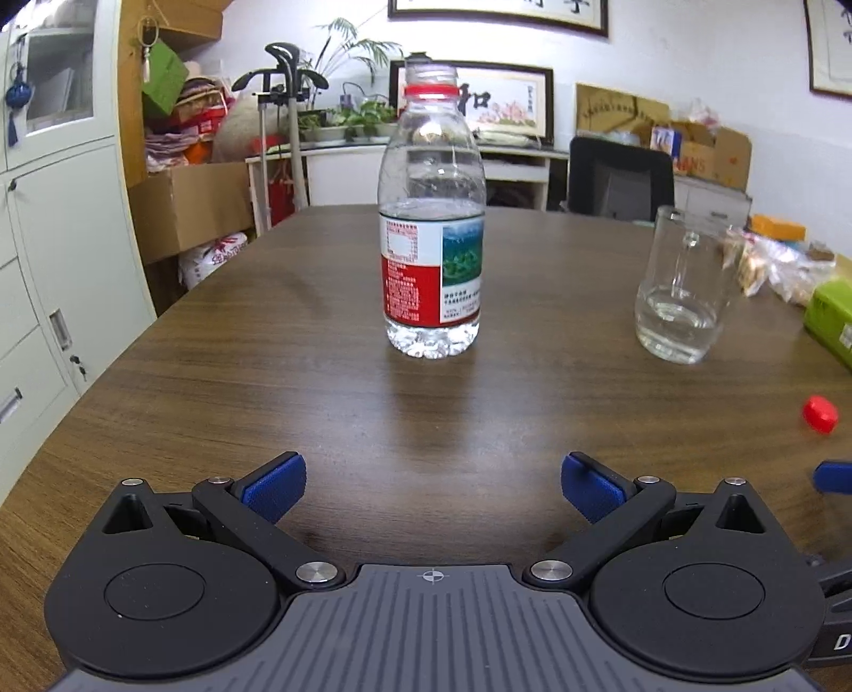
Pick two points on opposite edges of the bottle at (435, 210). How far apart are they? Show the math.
Physical size ~ 5.7 cm
Edges: (379, 210), (484, 210)
Apparent size = 484 - 379 = 105 px
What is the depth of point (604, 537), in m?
0.070
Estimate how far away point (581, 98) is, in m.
1.690
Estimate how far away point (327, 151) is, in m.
1.411
